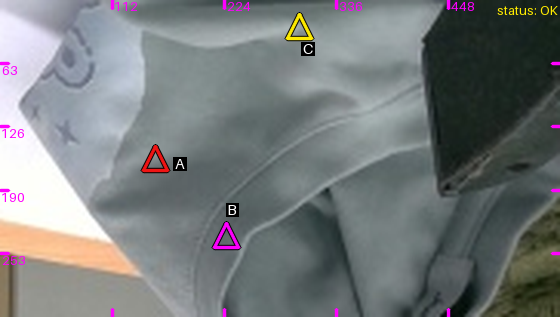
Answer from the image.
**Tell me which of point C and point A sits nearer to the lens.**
point C

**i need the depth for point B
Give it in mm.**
approximately 222 mm

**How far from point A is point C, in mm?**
approximately 77 mm

